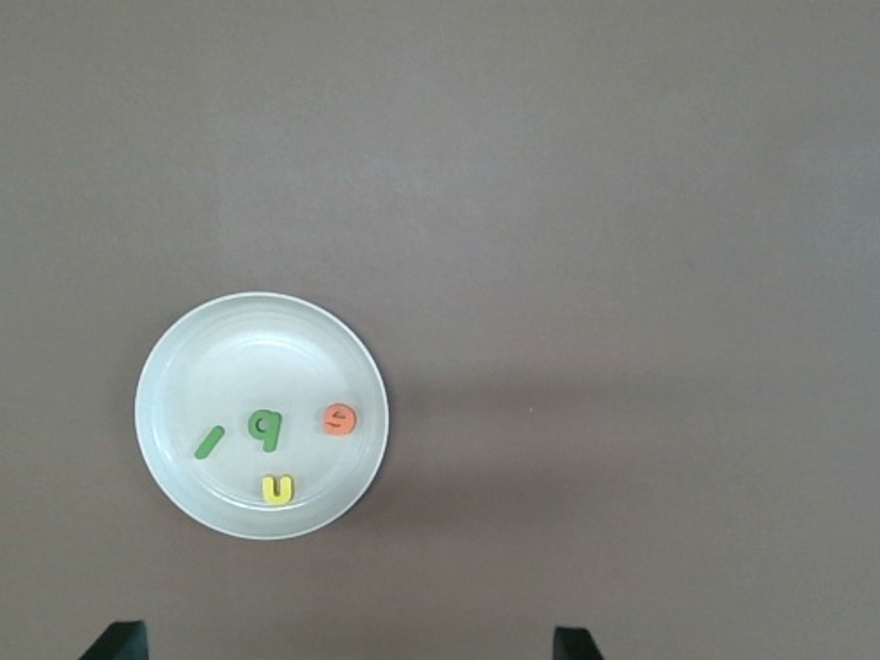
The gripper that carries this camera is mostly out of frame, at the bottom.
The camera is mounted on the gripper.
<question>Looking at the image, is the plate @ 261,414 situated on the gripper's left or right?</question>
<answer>left</answer>
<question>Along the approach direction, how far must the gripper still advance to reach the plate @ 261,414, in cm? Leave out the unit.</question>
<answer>39.4</answer>
